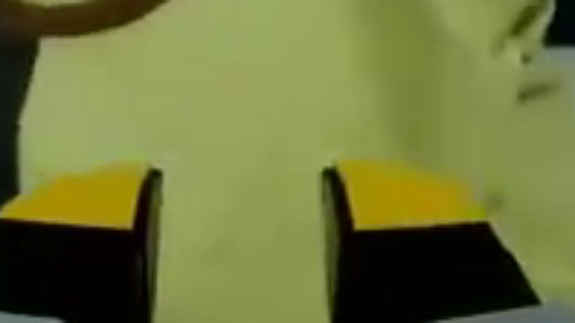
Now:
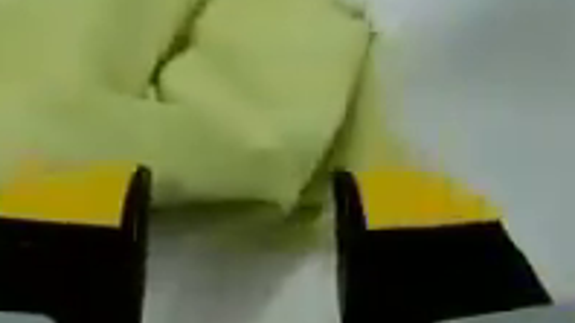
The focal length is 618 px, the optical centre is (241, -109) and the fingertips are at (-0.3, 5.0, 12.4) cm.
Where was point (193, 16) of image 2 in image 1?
[496, 170]
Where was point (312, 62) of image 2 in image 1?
out of view
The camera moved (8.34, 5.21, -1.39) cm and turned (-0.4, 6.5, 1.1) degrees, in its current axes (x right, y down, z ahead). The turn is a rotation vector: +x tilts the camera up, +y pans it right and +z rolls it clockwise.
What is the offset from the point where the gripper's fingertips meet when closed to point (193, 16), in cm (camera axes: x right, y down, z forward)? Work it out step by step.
Same point in image 1: (496, 170)
Lens distortion: too large to triangulate
Estimated depth ~ 21.0 cm
Right of the camera = (x - centre x) * depth / focal length = (193 - 241) * 21.0 / 618 = -1.6 cm
Down from the camera = (y - centre y) * depth / focal length = (16 - (-109)) * 21.0 / 618 = 4.2 cm
Offset = (right, down, depth) - fingertips = (-1.6, 4.2, 21.0) - (-0.3, 5.0, 12.4) = (-1.3, -0.8, 8.6) cm
Between the fingers? no
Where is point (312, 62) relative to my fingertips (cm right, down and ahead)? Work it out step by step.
Same point in image 1: out of view, so can't triangulate
Estimated depth ~ 17.9 cm
Right of the camera ~ 2.1 cm
Down from the camera ~ 5.1 cm
Offset = (right, down, depth) - fingertips = (2.1, 5.1, 17.9) - (-0.3, 5.0, 12.4) = (2.4, 0.1, 5.5) cm
Between the fingers? no
